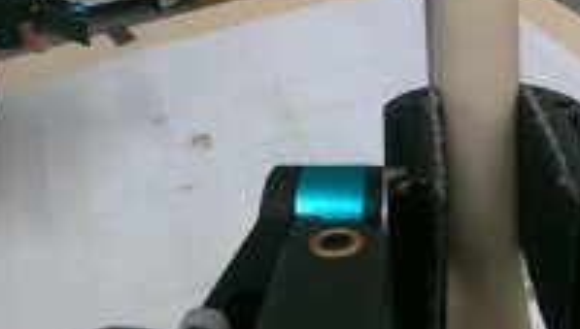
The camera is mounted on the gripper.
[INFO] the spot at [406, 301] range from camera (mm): 77
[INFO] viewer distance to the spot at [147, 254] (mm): 450
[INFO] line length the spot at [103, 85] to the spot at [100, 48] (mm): 102
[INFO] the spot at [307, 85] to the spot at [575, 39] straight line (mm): 276
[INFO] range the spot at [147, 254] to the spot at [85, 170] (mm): 118
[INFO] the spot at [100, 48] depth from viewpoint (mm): 711
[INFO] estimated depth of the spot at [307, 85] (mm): 573
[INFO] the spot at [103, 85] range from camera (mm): 627
